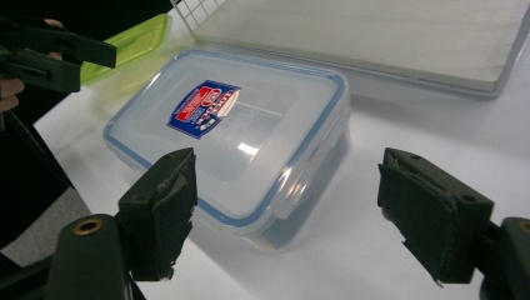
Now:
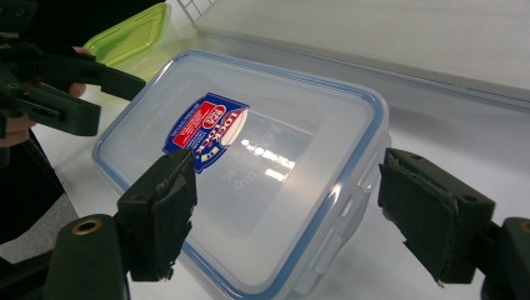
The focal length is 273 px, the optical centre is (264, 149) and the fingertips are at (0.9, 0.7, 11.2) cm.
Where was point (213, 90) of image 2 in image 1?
[210, 78]
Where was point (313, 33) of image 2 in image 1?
[295, 38]
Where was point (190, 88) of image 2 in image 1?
[190, 77]
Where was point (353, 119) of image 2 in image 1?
[320, 93]
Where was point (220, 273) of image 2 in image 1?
[214, 207]
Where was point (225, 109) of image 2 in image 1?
[221, 91]
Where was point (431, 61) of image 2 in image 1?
[392, 58]
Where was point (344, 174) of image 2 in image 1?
[312, 132]
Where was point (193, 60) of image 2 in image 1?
[192, 57]
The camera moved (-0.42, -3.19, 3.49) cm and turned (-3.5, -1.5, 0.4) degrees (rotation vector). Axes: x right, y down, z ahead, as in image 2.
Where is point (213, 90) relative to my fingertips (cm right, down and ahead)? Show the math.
Match in image 1: (210, 78)
Lens distortion: small
Without the rotation = (210, 78) rotated by (3.5, 1.5, -0.4) degrees = (216, 61)
Shift in y = 61 − 90 = -29 px
Pixels from centre = 61 − 149 = -88 px
Depth = (focal length × move down − pixels from centre × move ahead) / shift = (273 × (-3.19) − (-88) × 3.49) / (-29) = (-870.87 − (-307.12)) / (-29) = -563.75 / (-29) = 19.4 cm
Right of the camera = (x − centre x) × depth / focal length = (213 − 264) × 19.4 / 273 = -3.6 cm
Down from the camera = (y − centre y) × depth / focal length = (90 − 149) × 19.4 / 273 = -4.2 cm
Offset = (right, down, depth) − fingertips = (-3.6, -4.2, 19.4) − (0.9, 0.7, 11.2) = (-4.5, -4.9, 8.2) cm
Between the fingers? no
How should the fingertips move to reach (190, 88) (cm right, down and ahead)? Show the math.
Match in image 1: (190, 77)
Lens distortion: small
Without the rotation = (190, 77) rotated by (3.5, 1.5, -0.4) degrees = (196, 60)
Shift in y = 60 − 88 = -28 px
Pixels from centre = 60 − 149 = -89 px
Depth = (focal length × move down − pixels from centre × move ahead) / shift = (273 × (-3.19) − (-89) × 3.49) / (-28) = (-870.87 − (-310.61)) / (-28) = -560.26 / (-28) = 20.0 cm
Right of the camera = (x − centre x) × depth / focal length = (190 − 264) × 20.0 / 273 = -5.4 cm
Down from the camera = (y − centre y) × depth / focal length = (88 − 149) × 20.0 / 273 = -4.5 cm
Offset = (right, down, depth) − fingertips = (-5.4, -4.5, 20.0) − (0.9, 0.7, 11.2) = (-6.3, -5.2, 8.8) cm
Between the fingers? no
